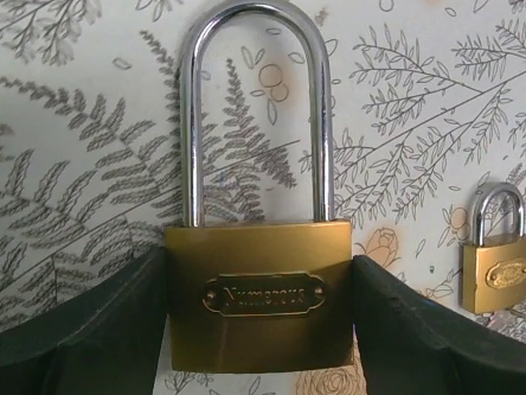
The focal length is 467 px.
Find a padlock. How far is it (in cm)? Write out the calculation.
Pixel: (258, 297)
Edges: (183, 185), (333, 183)
Apparent size = √((333 − 183)² + (185 − 183)²) = 150 px
Real size ≈ 4.6 cm
Distance from the camera = focal length × real size ÷ apparent size = 467 × 4.6 ÷ 150 = 14.3 cm
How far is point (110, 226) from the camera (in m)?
0.14
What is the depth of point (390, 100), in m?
0.18
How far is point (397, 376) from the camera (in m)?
0.10
